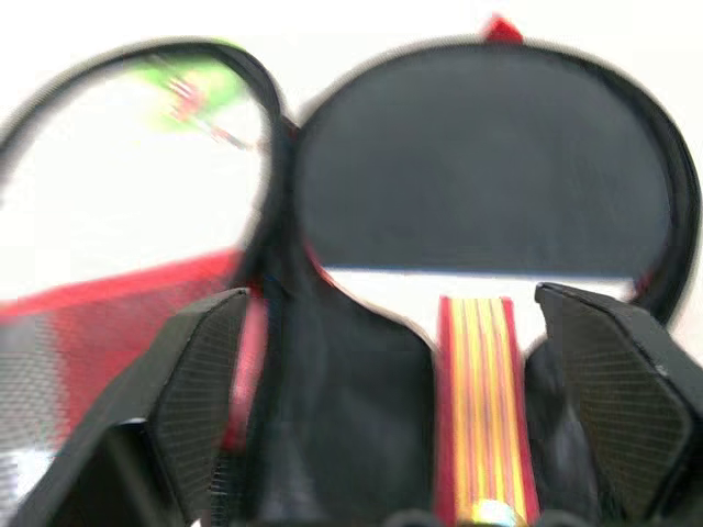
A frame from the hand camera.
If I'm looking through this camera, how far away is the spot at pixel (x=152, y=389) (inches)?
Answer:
about 2.5 in
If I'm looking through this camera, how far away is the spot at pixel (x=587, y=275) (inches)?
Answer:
about 6.4 in
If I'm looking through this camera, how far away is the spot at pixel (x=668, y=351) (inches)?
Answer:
about 2.7 in
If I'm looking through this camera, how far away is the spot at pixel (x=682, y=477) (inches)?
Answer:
about 2.4 in
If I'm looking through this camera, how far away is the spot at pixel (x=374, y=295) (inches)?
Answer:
about 6.7 in
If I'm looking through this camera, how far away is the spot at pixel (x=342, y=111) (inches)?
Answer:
about 8.7 in
